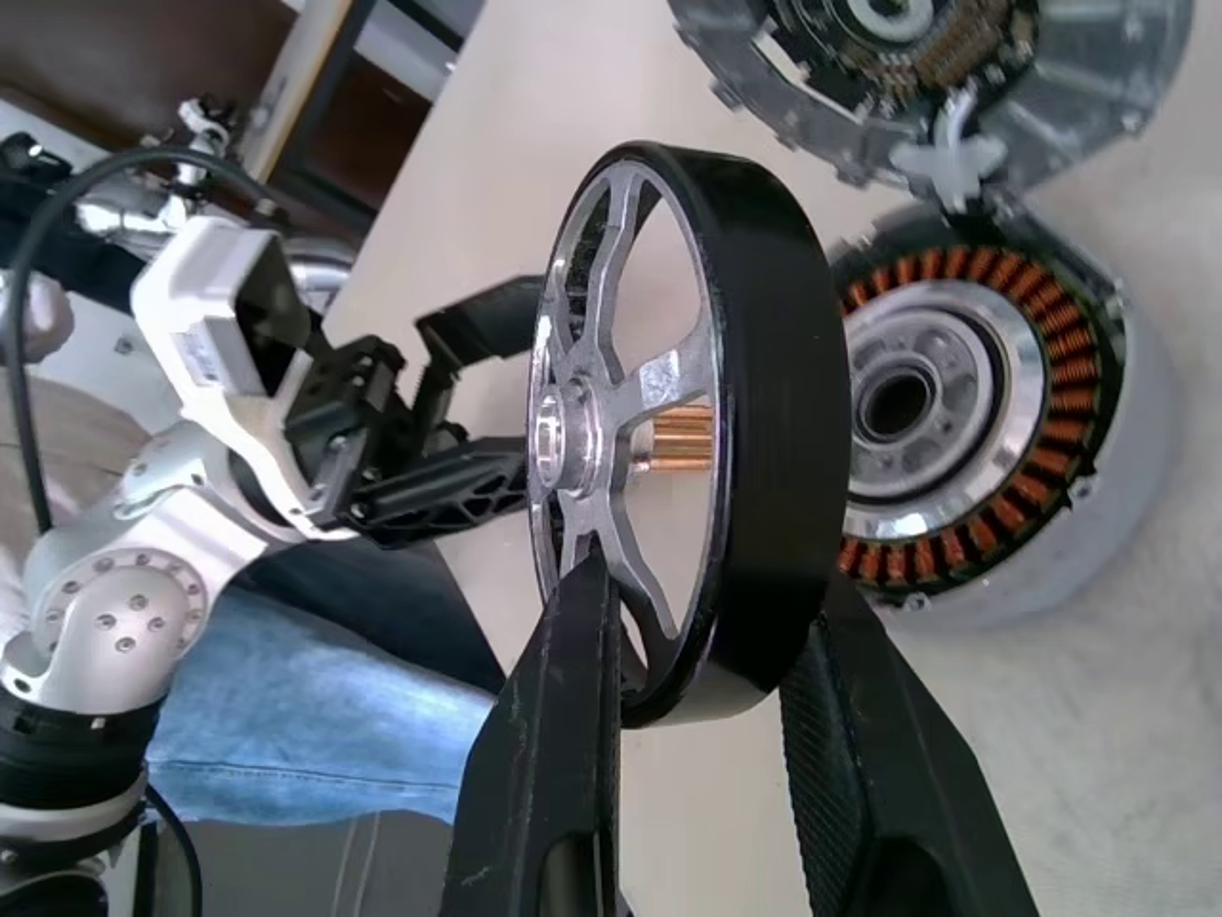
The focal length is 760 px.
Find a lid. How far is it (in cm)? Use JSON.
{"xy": [957, 104], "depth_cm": 13.4}
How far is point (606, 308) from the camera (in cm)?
11.7
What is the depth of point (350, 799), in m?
0.685
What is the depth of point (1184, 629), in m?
0.136
